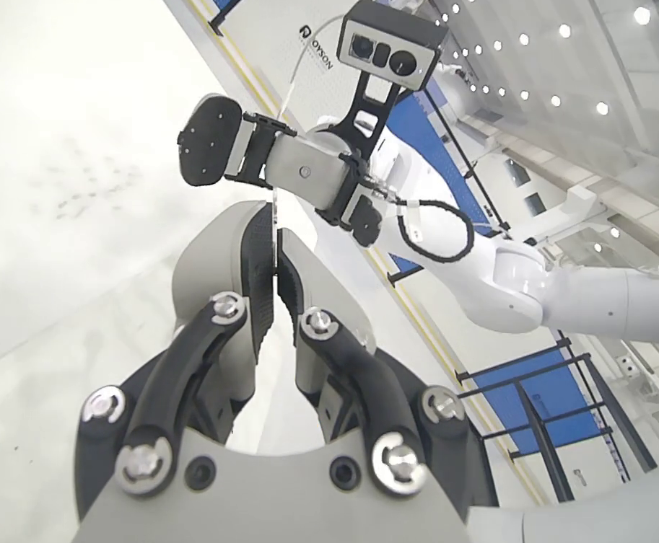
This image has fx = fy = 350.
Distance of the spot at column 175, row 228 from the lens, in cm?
The depth is 33.6 cm.
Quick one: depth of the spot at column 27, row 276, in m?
About 0.195 m.
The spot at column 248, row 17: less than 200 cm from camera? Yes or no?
No
